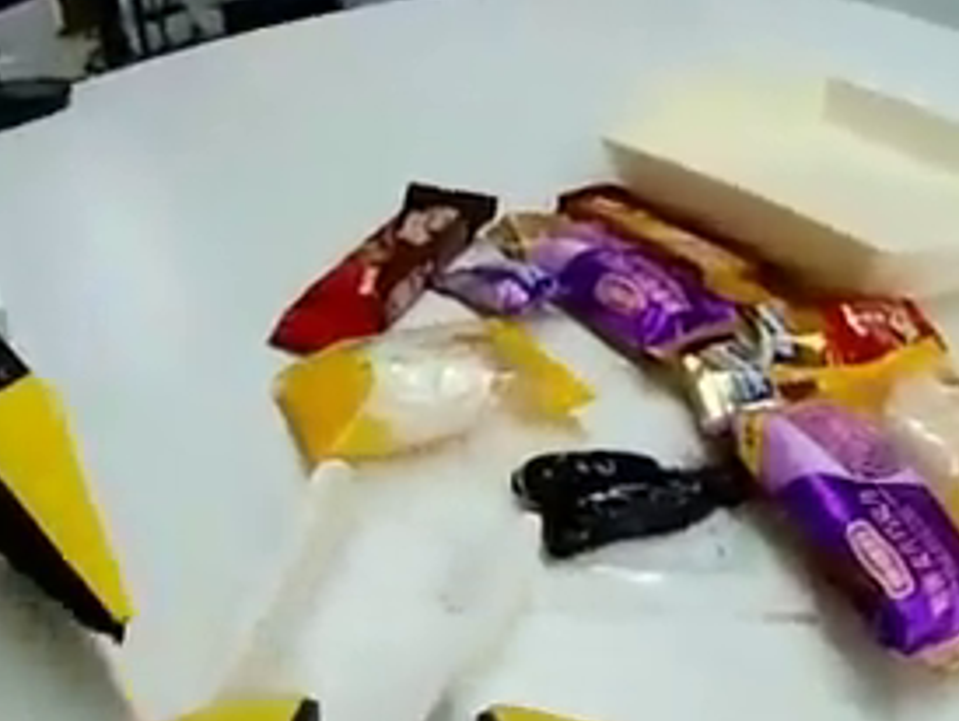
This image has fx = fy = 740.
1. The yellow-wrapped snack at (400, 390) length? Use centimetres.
7.2
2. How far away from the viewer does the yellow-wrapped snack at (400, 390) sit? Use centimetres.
18.0
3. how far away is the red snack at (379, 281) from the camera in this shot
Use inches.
8.9
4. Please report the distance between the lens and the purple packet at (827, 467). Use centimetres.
13.7
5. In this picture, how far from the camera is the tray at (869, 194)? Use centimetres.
27.3
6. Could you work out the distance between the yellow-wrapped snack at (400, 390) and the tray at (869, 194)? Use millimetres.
248
